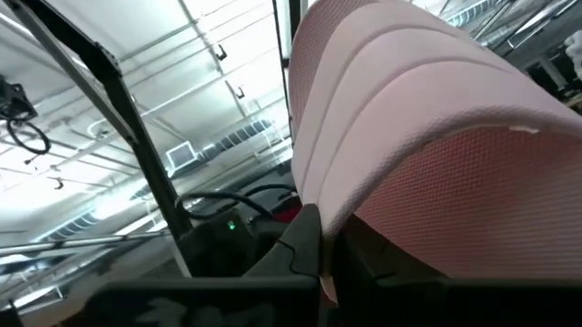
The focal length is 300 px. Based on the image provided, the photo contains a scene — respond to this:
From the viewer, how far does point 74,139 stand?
10.021 feet

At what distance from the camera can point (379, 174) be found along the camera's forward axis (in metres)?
0.077

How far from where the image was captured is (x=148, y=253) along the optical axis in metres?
5.060

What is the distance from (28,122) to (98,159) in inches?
51.43

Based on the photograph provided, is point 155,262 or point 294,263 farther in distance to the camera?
point 155,262

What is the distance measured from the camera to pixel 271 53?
3.389 m

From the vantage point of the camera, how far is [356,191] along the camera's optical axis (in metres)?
0.081

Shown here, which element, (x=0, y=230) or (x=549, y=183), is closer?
(x=549, y=183)

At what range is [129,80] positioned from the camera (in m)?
2.697

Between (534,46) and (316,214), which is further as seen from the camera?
(534,46)

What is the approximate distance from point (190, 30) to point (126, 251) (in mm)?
4124

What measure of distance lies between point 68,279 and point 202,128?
335.8cm

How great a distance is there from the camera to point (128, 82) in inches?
106.88

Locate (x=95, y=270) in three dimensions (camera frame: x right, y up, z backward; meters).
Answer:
(-3.217, -1.761, -4.868)

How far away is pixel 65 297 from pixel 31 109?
3.796 m

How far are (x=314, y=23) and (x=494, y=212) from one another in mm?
122

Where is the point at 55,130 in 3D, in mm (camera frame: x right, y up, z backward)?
(-2232, 315, -2819)

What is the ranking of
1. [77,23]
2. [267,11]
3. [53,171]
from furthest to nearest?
1. [53,171]
2. [267,11]
3. [77,23]

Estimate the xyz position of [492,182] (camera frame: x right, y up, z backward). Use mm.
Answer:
(84, -8, -122)

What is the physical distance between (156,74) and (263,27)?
44.22 inches

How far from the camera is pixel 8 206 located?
3.351 meters

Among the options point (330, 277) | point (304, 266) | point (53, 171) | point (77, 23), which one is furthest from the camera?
point (53, 171)

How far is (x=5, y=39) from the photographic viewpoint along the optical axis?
6.221ft
